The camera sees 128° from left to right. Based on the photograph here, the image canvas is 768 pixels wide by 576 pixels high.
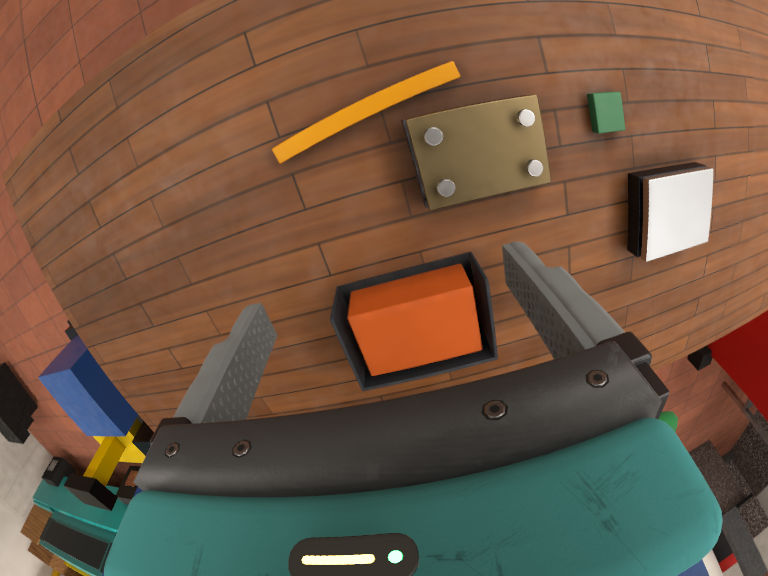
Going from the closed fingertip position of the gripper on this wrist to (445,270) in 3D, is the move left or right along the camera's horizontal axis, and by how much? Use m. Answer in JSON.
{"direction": "right", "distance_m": 0.083}

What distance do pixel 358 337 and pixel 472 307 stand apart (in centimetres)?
14.9

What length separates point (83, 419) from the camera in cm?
116.0

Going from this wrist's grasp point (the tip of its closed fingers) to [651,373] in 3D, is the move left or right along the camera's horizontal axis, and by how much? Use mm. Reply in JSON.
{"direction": "right", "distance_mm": 65}

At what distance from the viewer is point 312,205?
429 mm

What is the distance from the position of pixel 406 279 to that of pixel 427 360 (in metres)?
0.11

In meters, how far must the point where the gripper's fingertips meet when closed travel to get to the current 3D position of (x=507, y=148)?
0.30

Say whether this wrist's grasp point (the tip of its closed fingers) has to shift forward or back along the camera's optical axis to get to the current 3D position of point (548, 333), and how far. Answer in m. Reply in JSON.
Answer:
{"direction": "back", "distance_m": 0.049}

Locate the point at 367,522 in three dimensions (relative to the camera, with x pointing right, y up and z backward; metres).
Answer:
(-0.002, -0.034, -0.043)

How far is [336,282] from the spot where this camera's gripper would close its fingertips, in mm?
338

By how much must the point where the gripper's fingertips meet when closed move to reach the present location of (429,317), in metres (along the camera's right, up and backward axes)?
(0.057, -0.034, -0.272)

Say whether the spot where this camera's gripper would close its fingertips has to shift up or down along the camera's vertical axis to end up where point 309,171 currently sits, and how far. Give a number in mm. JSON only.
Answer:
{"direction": "up", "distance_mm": 148}

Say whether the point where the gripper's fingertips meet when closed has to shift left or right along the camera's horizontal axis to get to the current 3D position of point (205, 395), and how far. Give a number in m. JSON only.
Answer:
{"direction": "left", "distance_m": 0.059}

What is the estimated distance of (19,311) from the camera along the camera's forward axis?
1.50 meters

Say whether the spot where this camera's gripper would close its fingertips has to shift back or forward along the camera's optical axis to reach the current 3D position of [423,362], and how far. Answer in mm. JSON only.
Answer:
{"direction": "forward", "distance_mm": 307}

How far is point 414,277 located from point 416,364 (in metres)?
0.12

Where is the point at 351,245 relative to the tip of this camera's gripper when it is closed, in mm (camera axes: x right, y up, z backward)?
(-43, 59, -304)

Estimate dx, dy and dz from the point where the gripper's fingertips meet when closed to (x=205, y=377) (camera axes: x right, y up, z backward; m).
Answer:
(-0.063, -0.030, 0.044)

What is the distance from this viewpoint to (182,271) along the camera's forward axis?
1.540 feet

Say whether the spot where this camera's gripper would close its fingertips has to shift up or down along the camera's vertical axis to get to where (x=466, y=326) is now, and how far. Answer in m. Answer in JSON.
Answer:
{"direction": "down", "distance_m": 0.047}
